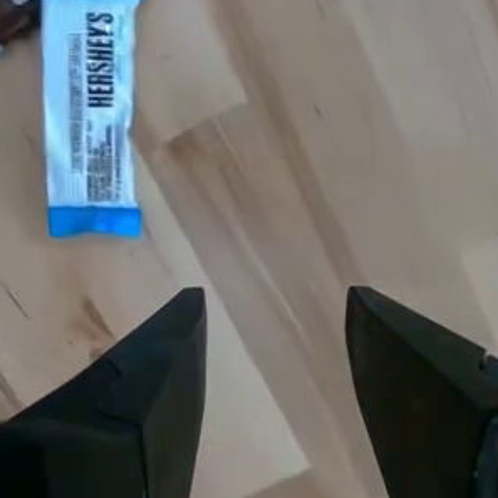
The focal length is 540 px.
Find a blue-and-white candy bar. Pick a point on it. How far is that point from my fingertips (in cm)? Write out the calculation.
Where the fingertips would meet: at (284, 310), depth ≈ 10.9 cm
Blue-and-white candy bar: at (89, 91), depth ≈ 18.0 cm
Ahead = object depth - fingertip depth = 18.0 - 10.9 = 7.1 cm
Right of the fingertips ≈ -5.8 cm
Down from the fingertips ≈ -6.1 cm
Distance = sqrt(ahead^2 + right^2 + down^2) = sqrt(7.1^2 + (-5.8)^2 + (-6.1)^2) = 11.0 cm
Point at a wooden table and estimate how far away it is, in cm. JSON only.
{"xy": [443, 133], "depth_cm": 19.7}
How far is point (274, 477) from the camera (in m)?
0.224
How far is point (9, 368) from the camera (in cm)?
21.6
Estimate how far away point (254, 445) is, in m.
0.222
